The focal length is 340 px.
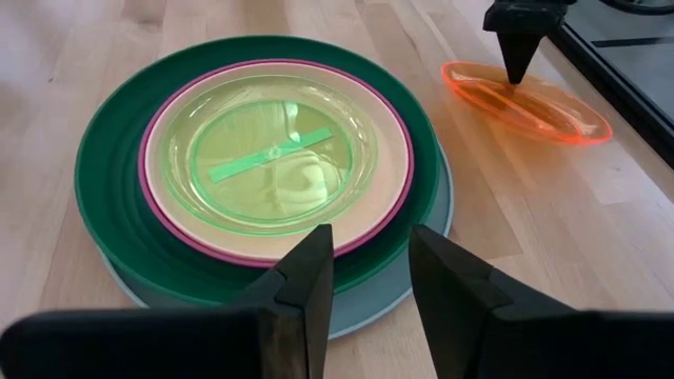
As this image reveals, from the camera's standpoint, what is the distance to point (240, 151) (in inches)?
10.15

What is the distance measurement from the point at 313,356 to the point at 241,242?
0.14 metres

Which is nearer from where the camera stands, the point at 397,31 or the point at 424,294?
the point at 424,294

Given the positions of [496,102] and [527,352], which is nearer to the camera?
[527,352]

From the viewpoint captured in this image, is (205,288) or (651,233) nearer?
(205,288)

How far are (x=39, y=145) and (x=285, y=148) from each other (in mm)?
194

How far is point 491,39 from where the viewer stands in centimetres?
42.9

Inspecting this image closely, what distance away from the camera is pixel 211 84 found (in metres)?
0.27

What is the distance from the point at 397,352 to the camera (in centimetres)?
20.3

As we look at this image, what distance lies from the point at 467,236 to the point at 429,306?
182 millimetres

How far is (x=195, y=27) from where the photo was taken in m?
0.38

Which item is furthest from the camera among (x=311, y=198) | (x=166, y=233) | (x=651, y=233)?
(x=651, y=233)

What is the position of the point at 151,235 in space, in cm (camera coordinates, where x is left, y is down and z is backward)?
(11.4, 2.7, -21.0)

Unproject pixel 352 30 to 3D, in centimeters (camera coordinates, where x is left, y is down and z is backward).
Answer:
(-1.8, -19.2, -40.9)

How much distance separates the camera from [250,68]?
282 millimetres

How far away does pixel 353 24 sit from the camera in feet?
1.36

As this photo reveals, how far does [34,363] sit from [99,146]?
0.766 ft

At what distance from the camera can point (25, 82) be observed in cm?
30.6

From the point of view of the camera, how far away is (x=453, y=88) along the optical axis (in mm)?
350

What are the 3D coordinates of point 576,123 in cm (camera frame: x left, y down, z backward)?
(-23.2, -6.5, -32.9)

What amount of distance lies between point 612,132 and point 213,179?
382mm

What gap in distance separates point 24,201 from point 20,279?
0.06 meters

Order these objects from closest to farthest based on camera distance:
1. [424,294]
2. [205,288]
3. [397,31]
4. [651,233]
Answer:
[424,294], [205,288], [651,233], [397,31]
